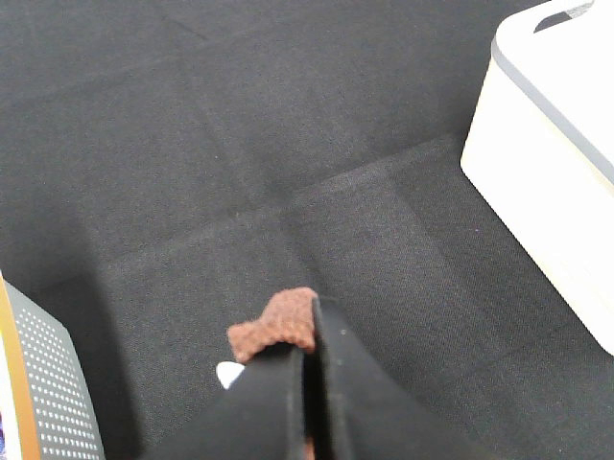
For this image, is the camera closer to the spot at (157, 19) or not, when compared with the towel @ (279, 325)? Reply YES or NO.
NO
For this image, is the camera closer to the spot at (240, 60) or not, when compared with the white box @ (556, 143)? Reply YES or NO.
NO
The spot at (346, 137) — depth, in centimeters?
The depth is 69.1 cm.
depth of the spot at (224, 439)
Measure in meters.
Around 0.063 m.
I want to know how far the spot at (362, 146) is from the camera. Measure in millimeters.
About 682 mm from the camera.
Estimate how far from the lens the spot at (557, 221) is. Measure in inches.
Roughly 20.1 in from the viewpoint.
